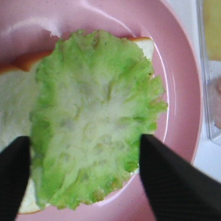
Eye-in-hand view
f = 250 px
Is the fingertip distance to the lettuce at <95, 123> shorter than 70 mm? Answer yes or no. yes
